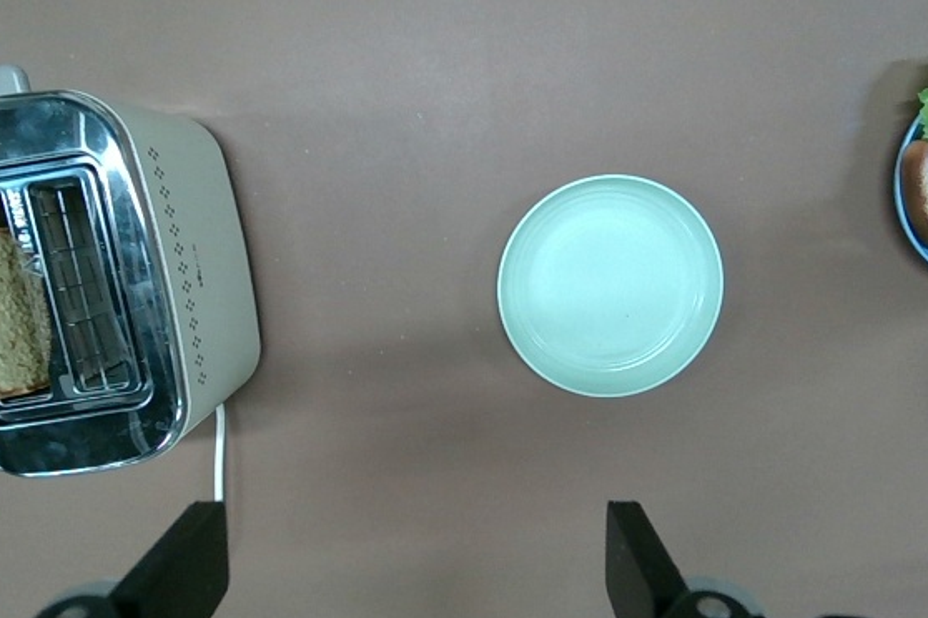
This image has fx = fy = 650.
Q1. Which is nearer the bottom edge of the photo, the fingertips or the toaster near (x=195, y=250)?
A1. the fingertips

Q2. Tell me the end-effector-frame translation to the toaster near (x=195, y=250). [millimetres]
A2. left 182 mm, up 51 mm and forward 307 mm

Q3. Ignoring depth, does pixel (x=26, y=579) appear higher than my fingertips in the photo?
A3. no

